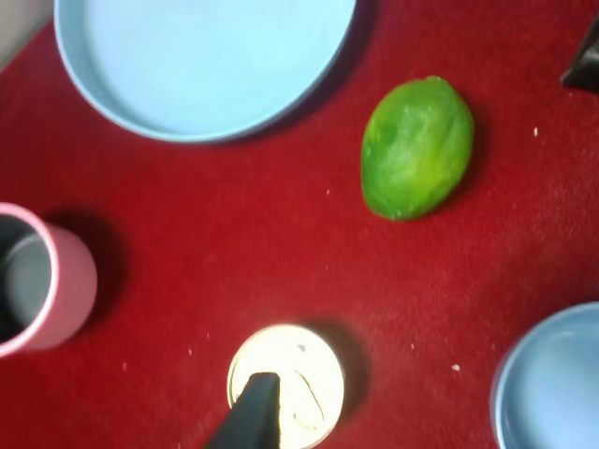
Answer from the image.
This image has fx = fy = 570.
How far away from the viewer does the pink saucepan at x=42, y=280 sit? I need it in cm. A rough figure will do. 39 centimeters
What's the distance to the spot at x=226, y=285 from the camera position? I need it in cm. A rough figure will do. 38 centimeters
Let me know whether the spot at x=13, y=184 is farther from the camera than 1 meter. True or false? false
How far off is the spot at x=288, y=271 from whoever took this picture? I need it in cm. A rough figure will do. 37 centimeters
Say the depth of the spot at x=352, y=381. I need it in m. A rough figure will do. 0.35 meters
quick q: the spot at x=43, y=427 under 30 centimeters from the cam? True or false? false
